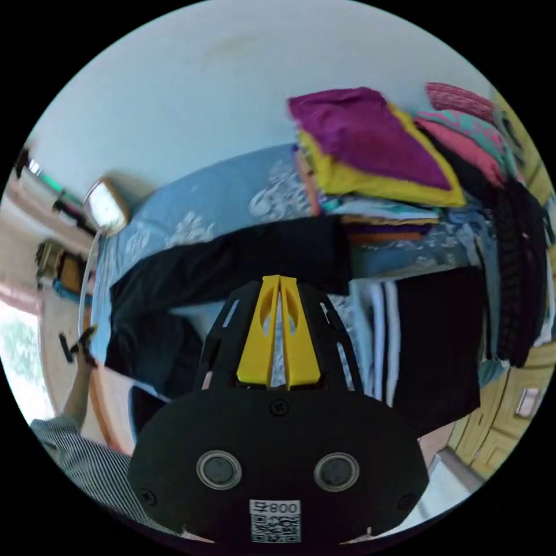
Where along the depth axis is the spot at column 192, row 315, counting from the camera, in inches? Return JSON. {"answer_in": 18.5}
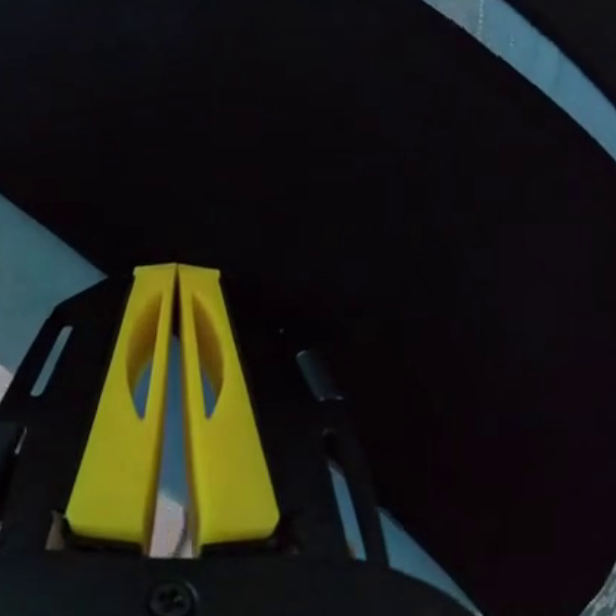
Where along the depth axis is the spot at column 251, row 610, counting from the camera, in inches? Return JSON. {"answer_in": 1.8}
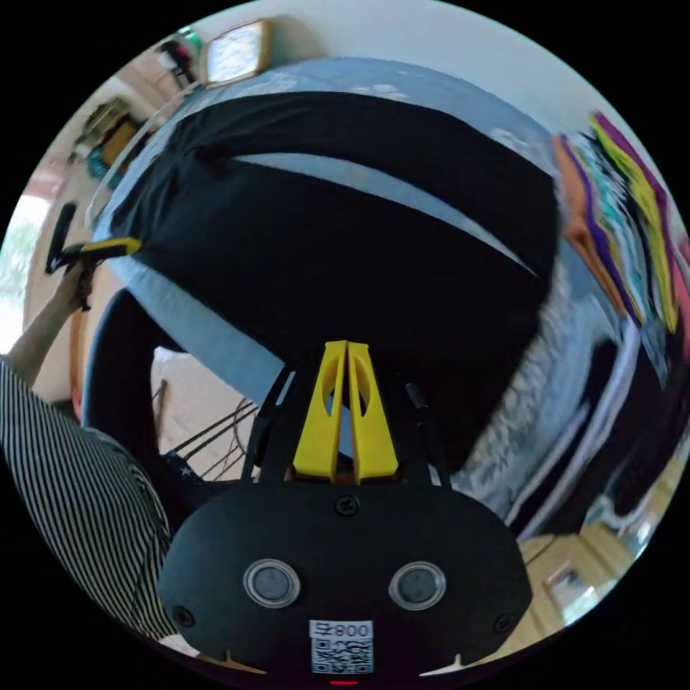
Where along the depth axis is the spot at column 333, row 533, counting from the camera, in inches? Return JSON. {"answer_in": 1.5}
